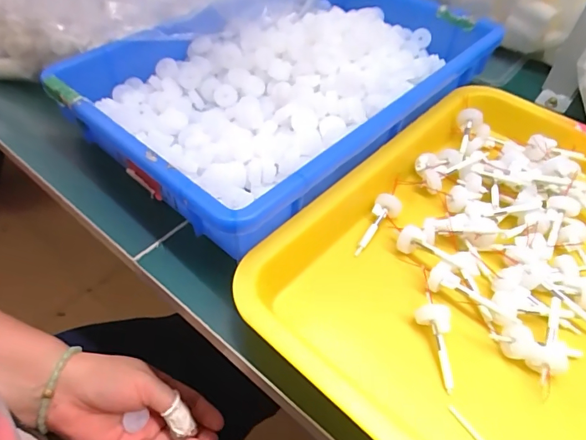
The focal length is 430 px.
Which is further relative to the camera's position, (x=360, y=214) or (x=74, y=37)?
(x=74, y=37)

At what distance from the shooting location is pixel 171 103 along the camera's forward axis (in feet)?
1.250

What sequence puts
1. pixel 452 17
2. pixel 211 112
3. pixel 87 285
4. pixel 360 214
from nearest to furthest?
pixel 360 214 < pixel 211 112 < pixel 452 17 < pixel 87 285

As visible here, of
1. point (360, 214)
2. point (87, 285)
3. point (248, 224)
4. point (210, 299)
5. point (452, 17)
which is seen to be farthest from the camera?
point (87, 285)

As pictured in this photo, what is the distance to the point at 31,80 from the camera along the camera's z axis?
0.436 metres

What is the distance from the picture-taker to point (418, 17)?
47.1 cm

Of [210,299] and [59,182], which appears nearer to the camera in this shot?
[210,299]

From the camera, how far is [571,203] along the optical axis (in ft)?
1.031

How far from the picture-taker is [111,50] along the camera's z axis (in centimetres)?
38.7

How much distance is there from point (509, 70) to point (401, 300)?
34.4cm

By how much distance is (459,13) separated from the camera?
450 millimetres

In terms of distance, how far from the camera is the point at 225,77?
400mm

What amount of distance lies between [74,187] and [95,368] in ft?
0.485

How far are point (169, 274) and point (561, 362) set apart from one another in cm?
25.0

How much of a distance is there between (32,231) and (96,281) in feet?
0.884

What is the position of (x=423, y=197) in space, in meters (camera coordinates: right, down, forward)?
(0.106, -0.018, 0.355)

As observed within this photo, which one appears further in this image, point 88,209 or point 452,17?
point 452,17

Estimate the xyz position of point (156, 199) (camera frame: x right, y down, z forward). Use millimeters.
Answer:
(-109, -16, 338)

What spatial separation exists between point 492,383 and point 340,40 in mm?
303

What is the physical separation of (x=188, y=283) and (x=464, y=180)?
226mm

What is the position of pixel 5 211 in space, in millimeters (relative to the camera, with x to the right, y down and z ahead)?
(-829, -24, 1213)

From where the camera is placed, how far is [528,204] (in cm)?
32.2

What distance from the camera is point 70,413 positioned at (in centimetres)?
32.9
